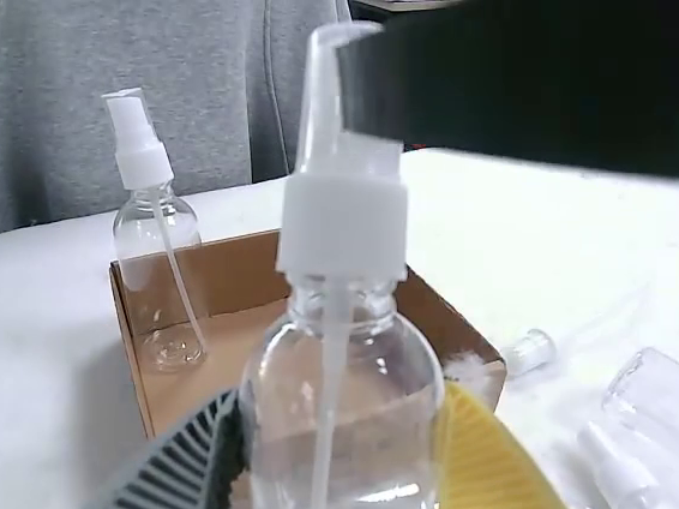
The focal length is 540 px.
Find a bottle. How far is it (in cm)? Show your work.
Location: (157, 222)
Edge pixels: (114, 235), (197, 223)
Size in the image = √((197 - 114)² + (235 - 223)²) = 84 px
Real size ≈ 4.0 cm
Distance = focal length · real size / size in the image = 540 · 4.0 / 84 = 25.7 cm
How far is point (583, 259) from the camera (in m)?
0.41
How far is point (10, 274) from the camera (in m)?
0.38
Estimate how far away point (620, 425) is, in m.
0.28
